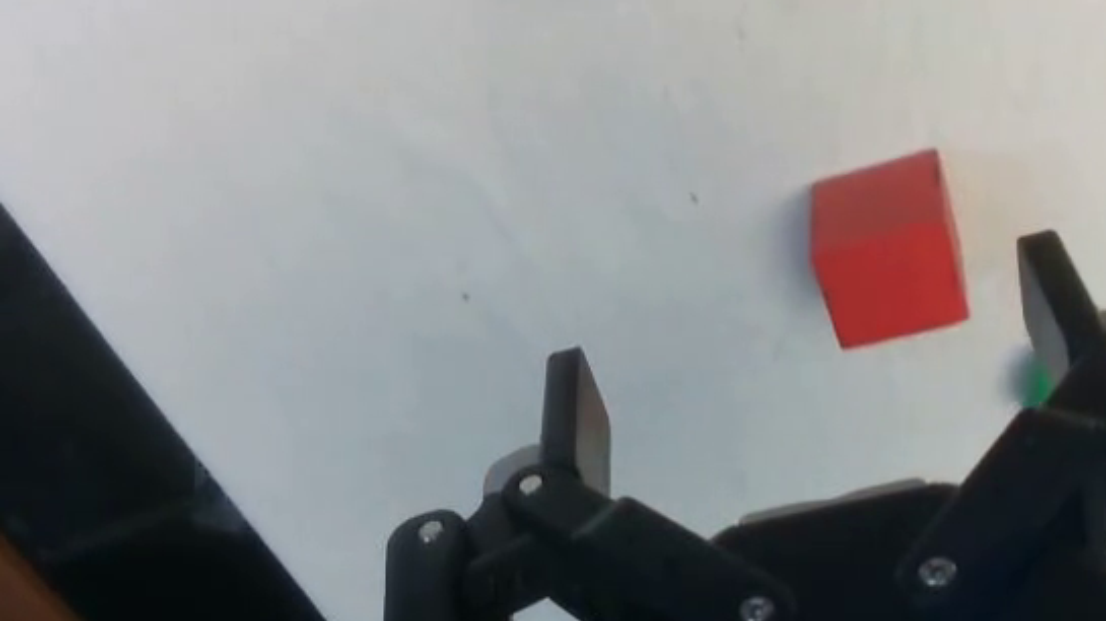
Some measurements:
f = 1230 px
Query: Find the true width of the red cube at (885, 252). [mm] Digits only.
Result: 50
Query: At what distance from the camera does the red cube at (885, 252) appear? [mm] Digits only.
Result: 443
